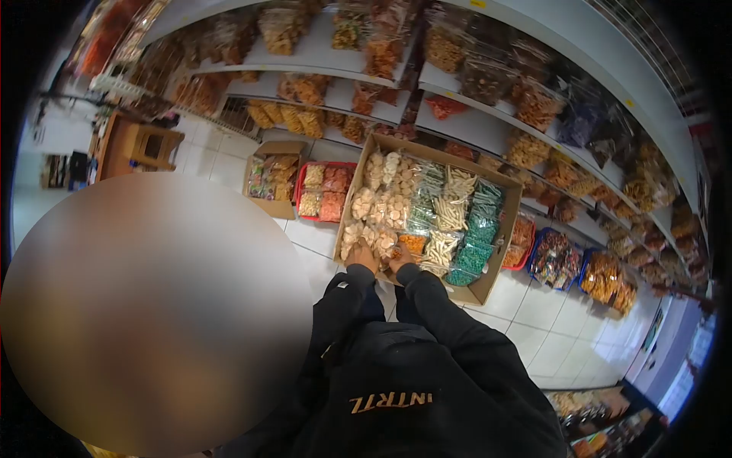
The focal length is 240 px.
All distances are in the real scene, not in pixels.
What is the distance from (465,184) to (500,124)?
1.077 feet

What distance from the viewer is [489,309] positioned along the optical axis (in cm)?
142.8

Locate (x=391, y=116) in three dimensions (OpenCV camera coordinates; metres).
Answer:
(0.080, -0.410, 0.790)

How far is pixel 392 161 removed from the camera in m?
0.718

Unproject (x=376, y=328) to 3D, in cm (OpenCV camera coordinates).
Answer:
(1.4, 20.8, 45.7)

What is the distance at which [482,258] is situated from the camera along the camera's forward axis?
721 millimetres

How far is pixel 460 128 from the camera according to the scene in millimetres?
756

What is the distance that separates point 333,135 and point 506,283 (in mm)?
1444

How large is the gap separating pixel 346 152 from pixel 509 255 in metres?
1.055

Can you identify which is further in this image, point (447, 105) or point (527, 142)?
point (447, 105)

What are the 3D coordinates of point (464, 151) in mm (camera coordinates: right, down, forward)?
(426, -340, 949)

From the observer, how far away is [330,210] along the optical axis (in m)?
1.109

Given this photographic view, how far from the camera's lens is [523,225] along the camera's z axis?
0.994 m

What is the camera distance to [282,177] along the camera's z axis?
1229mm

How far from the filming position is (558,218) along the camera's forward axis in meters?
1.113

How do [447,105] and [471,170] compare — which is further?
[447,105]

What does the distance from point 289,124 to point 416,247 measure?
997 millimetres

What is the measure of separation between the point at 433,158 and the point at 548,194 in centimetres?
97.6

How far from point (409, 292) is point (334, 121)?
99.7cm

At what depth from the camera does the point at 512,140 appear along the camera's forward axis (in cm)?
74.2
